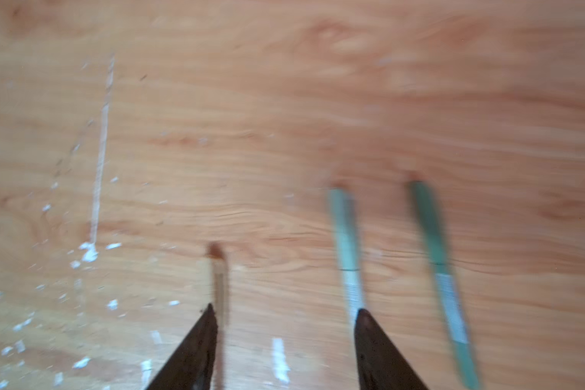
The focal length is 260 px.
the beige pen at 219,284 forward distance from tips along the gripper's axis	85 mm
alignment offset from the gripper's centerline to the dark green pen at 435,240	right 115 mm; down 40 mm
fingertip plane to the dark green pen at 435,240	89 mm
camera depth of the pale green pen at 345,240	196 mm
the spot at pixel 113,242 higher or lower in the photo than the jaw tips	higher
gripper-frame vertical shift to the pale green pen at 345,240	down 41 mm
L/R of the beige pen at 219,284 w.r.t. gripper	left
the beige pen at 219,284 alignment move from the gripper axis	left 50 mm; down 76 mm
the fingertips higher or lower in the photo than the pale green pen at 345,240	lower
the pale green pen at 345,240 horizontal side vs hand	right
